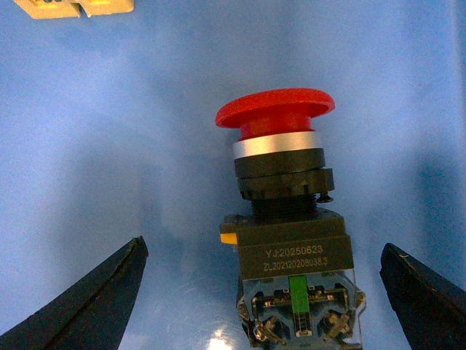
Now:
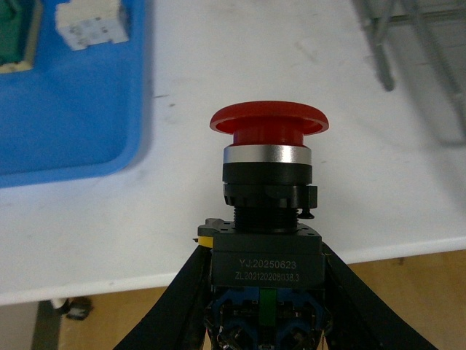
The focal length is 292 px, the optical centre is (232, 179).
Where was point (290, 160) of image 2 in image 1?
moved
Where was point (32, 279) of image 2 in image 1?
out of view
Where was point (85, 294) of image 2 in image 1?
out of view
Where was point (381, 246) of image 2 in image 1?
out of view
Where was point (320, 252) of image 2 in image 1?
on the gripper
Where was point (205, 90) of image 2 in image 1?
hidden
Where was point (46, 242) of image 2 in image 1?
out of view
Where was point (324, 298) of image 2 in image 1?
on the gripper
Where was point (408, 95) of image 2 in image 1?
out of view
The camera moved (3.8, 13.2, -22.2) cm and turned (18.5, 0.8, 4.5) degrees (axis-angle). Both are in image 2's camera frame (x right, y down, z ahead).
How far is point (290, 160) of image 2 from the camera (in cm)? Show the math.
In image 1: it moved, so can't triangulate
Estimated depth ≈ 8.2 cm
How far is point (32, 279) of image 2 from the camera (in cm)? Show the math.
In image 1: out of view, so can't triangulate
Estimated depth ≈ 26.9 cm
